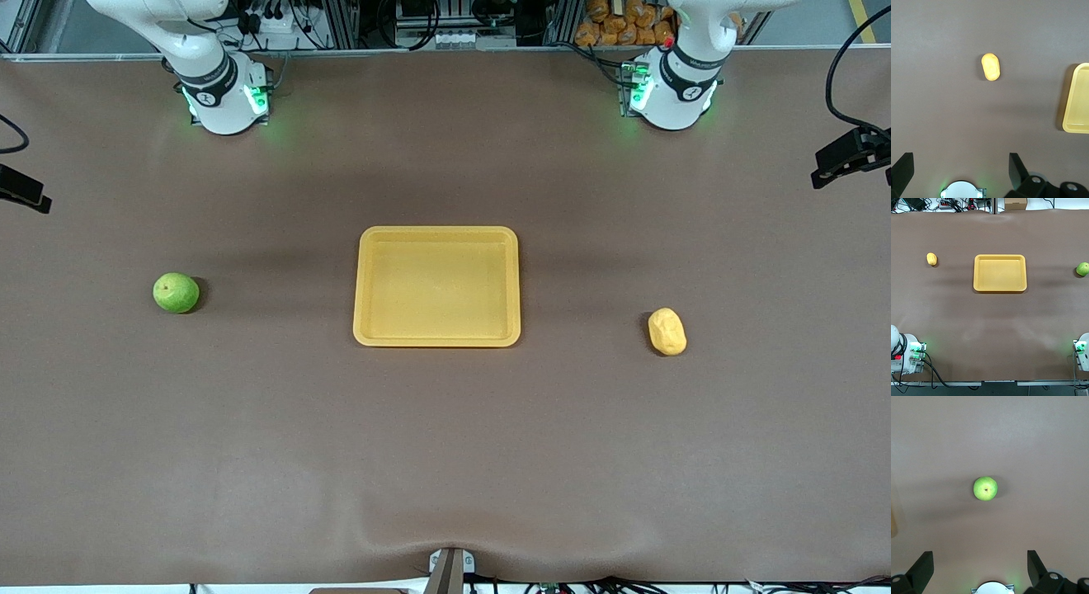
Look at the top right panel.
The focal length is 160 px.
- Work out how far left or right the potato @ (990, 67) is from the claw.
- Estimate: 7.2 cm to the right.
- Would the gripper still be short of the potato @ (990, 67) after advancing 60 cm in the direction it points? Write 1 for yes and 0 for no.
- 0
